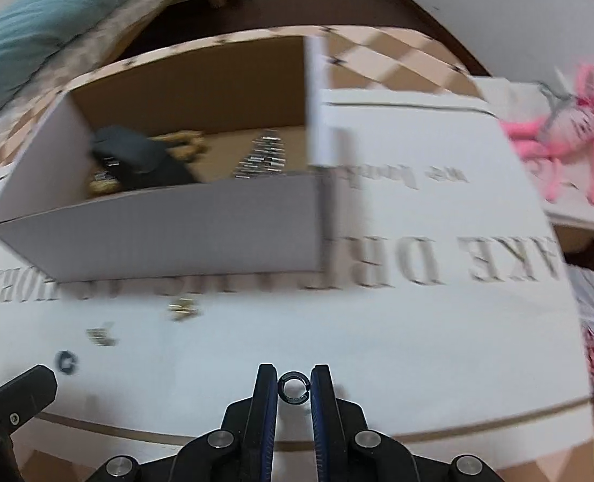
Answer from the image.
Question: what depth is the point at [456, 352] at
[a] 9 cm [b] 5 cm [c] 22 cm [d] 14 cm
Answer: d

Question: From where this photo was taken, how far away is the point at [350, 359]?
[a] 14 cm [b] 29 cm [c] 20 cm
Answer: a

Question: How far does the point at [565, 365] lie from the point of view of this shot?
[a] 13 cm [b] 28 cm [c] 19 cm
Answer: a

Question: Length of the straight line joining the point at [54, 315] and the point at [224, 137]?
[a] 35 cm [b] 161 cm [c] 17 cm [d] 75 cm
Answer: c

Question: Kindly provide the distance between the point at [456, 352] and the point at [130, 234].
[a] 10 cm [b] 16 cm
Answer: b

